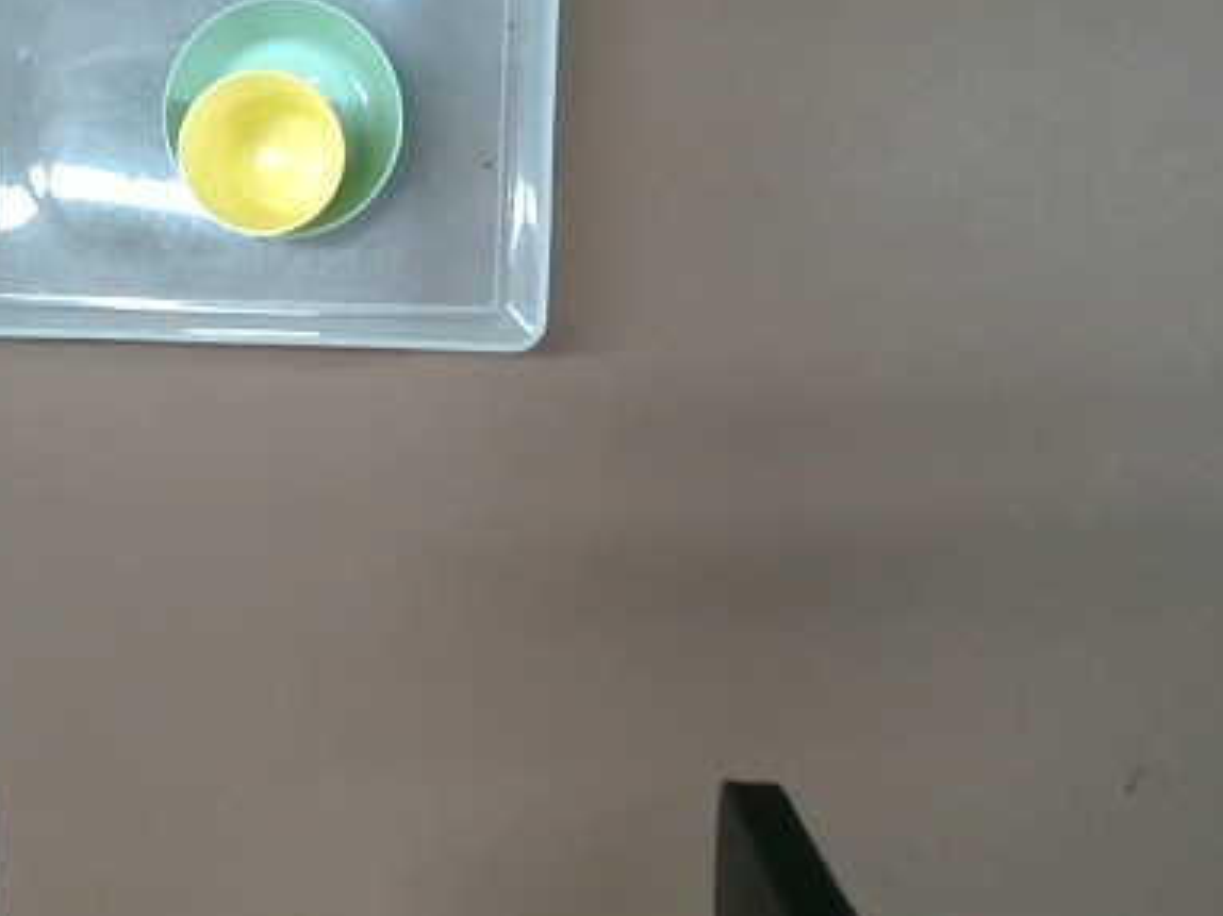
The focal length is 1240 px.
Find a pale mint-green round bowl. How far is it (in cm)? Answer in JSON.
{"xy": [282, 33], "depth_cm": 65.4}
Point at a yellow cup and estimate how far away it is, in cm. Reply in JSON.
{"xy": [263, 135], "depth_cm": 58.5}
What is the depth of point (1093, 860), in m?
0.70
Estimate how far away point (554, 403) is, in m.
0.68
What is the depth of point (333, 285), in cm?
66.9
